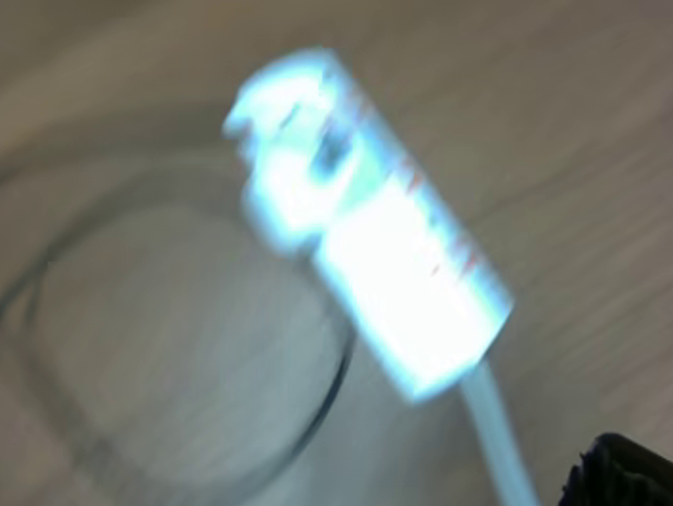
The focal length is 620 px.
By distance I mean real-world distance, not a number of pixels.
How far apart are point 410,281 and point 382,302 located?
20mm

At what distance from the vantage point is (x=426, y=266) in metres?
0.35

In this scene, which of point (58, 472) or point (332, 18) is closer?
point (58, 472)

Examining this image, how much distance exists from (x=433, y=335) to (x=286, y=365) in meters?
0.09

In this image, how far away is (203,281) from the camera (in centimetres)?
38.1

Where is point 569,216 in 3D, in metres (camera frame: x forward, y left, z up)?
(0.373, -0.135, 0.021)

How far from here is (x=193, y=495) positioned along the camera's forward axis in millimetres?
351

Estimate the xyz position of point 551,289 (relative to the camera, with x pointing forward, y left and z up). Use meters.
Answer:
(0.364, -0.122, -0.020)

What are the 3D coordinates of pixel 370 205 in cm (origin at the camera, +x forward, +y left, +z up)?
(35.5, -1.9, 2.7)

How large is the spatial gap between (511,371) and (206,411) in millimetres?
175

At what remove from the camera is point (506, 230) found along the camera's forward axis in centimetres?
37.4

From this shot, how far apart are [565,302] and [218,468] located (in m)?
0.22

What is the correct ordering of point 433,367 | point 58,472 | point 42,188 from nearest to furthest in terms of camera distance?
1. point 433,367
2. point 58,472
3. point 42,188

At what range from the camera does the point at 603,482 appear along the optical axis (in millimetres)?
95

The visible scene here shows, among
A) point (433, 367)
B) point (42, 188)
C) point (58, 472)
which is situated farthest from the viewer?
point (42, 188)

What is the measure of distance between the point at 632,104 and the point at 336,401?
0.25 meters

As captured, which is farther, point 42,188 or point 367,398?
point 42,188

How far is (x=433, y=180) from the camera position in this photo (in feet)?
1.26

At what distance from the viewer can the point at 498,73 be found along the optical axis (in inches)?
15.74

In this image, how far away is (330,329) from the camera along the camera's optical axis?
36.8 centimetres

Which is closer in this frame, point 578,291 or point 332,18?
point 578,291

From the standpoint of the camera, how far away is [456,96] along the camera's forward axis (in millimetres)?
398

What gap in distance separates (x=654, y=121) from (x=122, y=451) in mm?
373
